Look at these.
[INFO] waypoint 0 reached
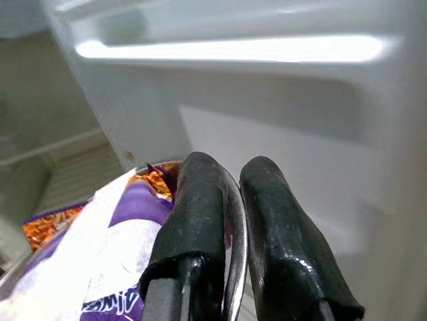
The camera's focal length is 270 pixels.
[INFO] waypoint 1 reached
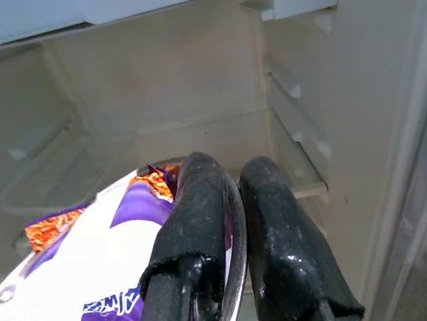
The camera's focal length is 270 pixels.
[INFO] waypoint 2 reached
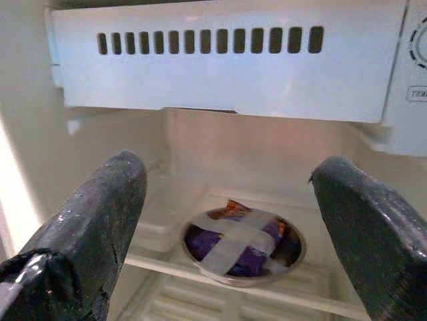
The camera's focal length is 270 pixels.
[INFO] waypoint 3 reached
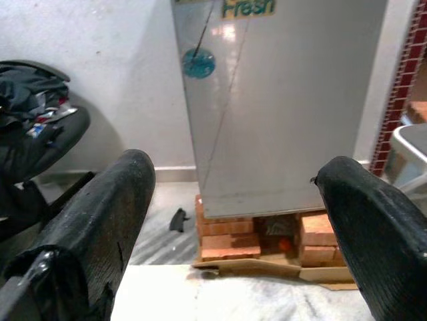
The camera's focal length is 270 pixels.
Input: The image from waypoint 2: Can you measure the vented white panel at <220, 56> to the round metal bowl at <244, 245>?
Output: 219 millimeters
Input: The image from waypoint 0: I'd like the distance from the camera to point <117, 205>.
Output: 144 millimeters
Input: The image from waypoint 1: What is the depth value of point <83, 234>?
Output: 133 millimeters
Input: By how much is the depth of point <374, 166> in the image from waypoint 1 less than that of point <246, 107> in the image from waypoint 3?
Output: 481 millimeters
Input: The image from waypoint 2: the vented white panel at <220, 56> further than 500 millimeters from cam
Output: No
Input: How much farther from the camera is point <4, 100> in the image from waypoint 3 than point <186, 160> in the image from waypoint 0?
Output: 765 millimeters
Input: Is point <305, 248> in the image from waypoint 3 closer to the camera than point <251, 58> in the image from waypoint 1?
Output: No
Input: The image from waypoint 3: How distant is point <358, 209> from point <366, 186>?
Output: 7 millimeters
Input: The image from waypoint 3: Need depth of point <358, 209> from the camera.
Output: 75 millimeters
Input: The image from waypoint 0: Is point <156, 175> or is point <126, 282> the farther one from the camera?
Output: Point <156, 175>
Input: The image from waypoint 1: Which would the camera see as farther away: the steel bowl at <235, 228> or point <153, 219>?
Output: Point <153, 219>
